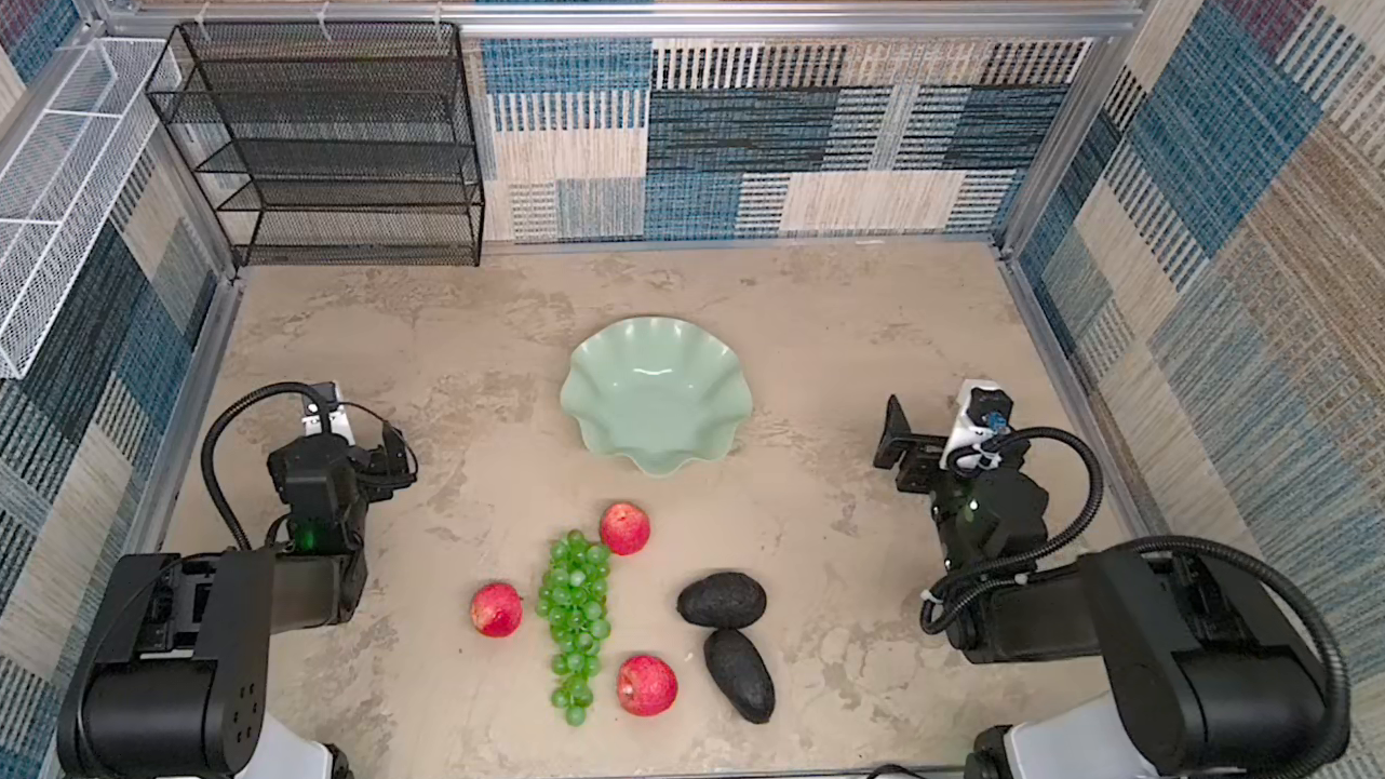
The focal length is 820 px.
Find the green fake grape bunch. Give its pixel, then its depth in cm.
(575, 595), 85.1 cm
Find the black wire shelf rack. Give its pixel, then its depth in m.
(312, 144), 1.129 m
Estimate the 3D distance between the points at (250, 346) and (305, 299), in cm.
10.3
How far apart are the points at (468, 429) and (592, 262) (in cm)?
33.2
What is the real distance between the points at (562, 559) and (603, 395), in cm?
23.4
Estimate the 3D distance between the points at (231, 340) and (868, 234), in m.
0.955
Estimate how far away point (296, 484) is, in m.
0.718
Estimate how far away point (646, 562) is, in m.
0.925
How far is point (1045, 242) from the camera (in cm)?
120.0
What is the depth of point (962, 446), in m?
0.787
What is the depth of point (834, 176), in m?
1.192
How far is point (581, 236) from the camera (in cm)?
126.5
